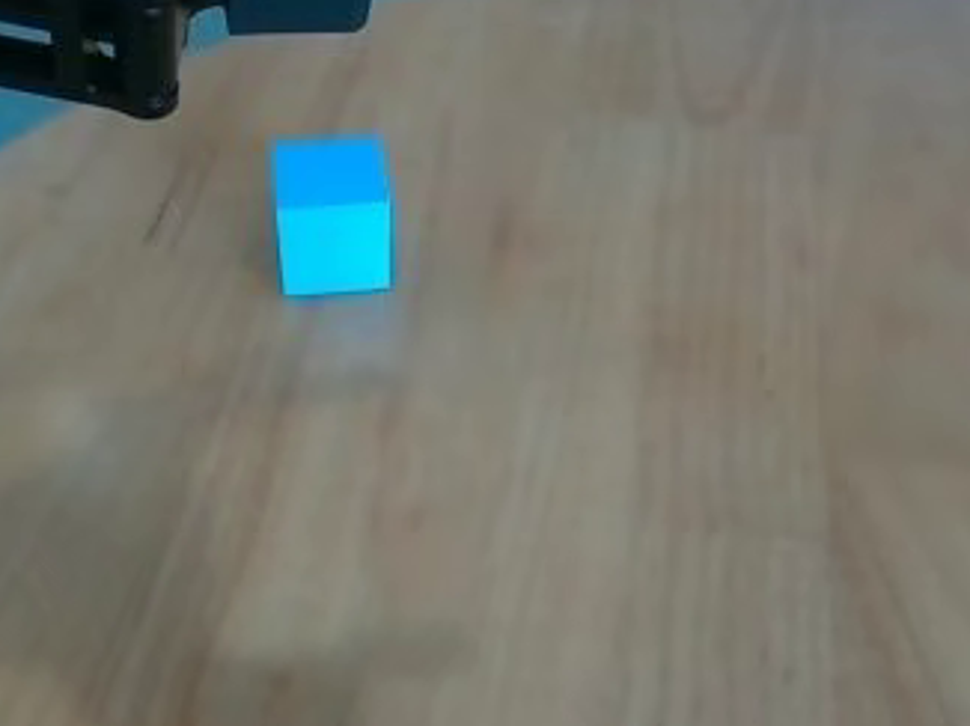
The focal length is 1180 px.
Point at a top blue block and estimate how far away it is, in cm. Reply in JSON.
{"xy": [343, 171], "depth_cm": 31.8}
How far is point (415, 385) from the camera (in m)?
0.31
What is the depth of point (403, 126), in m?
0.38
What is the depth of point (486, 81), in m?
0.40
